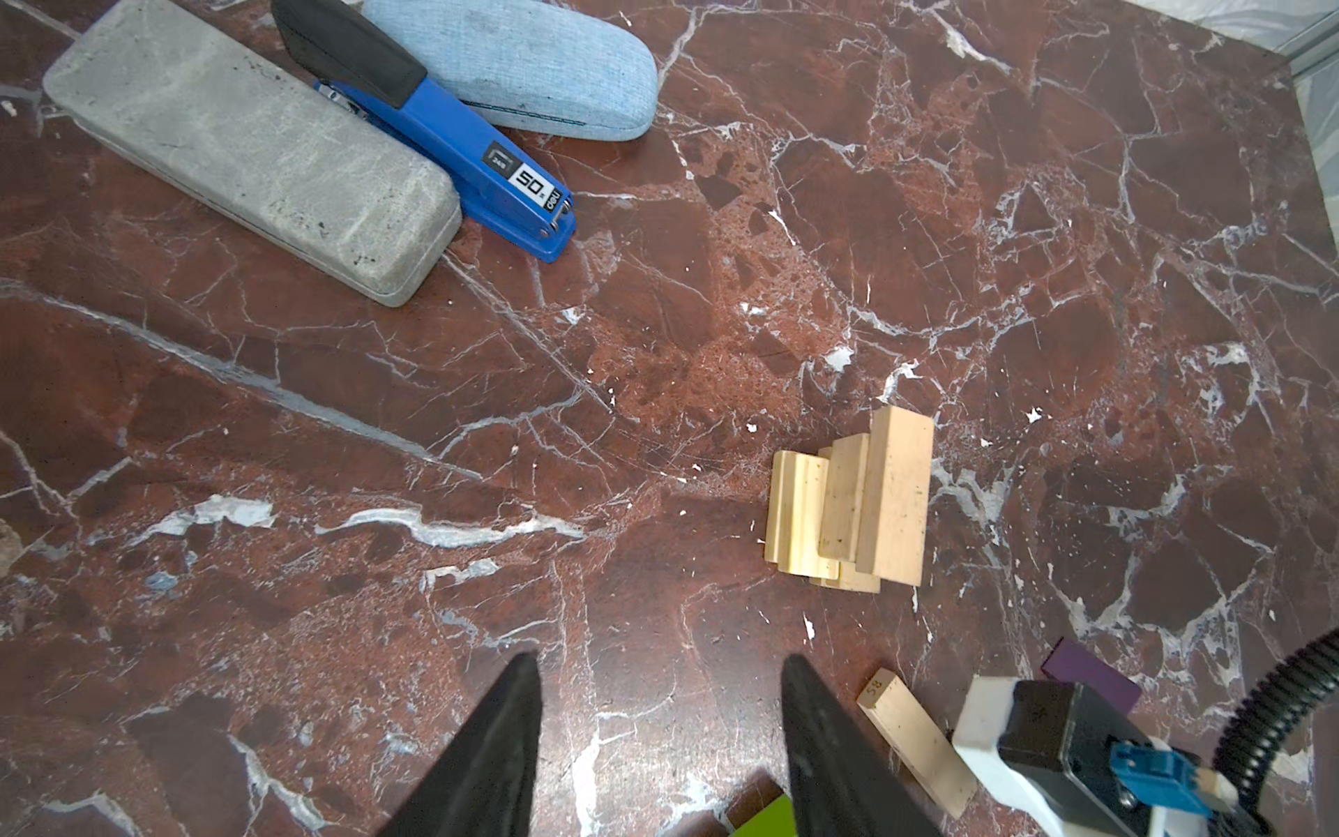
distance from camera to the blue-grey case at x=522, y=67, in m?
0.253 m.
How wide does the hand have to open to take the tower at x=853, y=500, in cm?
8.0 cm.
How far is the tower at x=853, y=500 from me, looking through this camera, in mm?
232 mm.
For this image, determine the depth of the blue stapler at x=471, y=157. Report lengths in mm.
232 mm.
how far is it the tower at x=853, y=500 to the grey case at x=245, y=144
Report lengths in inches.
12.9 in.
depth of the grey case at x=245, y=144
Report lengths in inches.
8.5 in.
